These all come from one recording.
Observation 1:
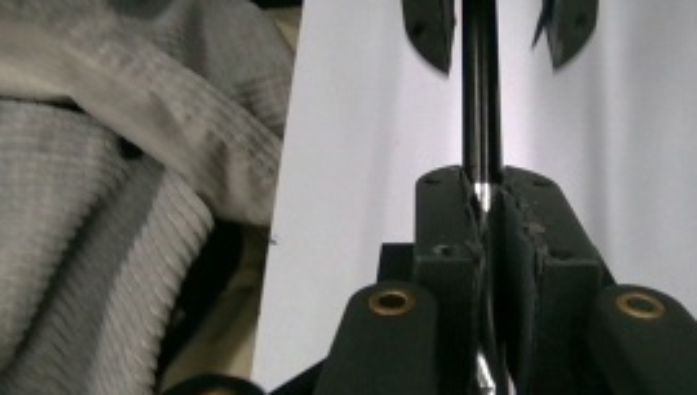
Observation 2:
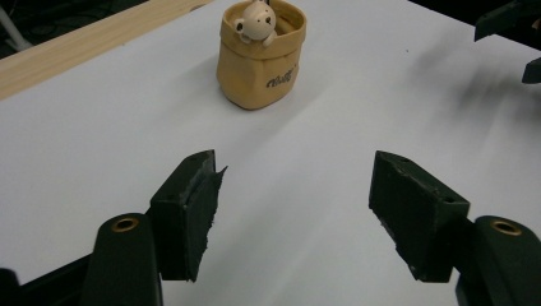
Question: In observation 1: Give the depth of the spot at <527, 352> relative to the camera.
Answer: 0.075 m

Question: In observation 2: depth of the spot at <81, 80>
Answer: 0.285 m

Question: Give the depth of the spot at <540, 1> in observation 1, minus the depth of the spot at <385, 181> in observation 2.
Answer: 0.121 m

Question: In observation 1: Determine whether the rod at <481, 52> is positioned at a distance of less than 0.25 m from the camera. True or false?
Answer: true

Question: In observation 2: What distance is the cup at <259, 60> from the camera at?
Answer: 0.237 m

